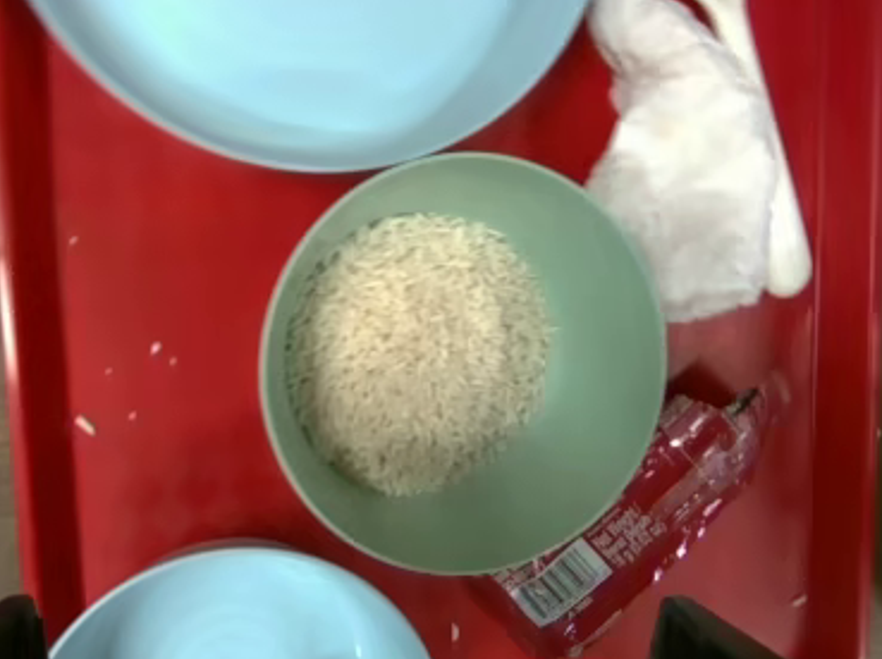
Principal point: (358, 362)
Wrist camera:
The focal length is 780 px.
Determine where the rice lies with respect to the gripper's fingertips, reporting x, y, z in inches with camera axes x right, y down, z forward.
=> (0.8, -1.8, 5.9)
